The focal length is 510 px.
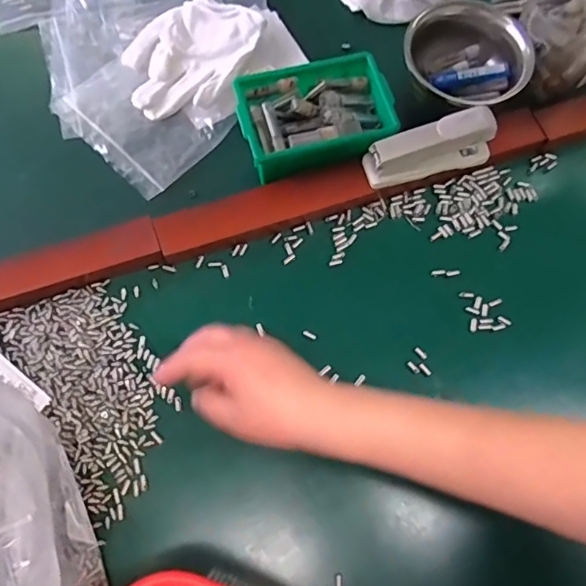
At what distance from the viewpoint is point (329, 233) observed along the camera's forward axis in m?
0.507

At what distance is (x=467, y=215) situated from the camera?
515 mm

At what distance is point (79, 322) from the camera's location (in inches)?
18.38

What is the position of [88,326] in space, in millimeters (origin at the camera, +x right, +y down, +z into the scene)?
(-184, 31, 466)

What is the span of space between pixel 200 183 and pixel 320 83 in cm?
15.7

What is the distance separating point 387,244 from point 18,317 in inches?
13.82

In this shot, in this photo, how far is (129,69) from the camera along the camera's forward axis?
55.8 cm

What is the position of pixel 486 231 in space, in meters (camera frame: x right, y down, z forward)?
(0.196, -0.062, 0.511)

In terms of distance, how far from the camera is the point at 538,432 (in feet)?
0.992

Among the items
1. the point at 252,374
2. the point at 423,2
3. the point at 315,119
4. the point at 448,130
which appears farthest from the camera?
the point at 423,2

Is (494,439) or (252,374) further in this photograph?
(252,374)

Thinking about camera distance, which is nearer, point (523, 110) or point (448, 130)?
point (448, 130)

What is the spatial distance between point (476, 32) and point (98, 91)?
15.96 inches

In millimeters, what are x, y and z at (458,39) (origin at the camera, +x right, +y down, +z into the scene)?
(181, -276, 562)

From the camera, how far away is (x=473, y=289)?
486 millimetres

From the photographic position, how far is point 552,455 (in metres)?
0.294

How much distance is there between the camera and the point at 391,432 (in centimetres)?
32.0

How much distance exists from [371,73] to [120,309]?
1.115 ft

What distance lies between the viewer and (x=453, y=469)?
1.013 ft

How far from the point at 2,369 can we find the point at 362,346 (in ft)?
1.032

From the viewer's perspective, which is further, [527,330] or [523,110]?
[523,110]

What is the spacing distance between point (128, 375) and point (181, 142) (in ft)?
0.808

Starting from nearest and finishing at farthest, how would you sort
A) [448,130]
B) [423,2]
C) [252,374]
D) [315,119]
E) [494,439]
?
1. [494,439]
2. [252,374]
3. [448,130]
4. [315,119]
5. [423,2]
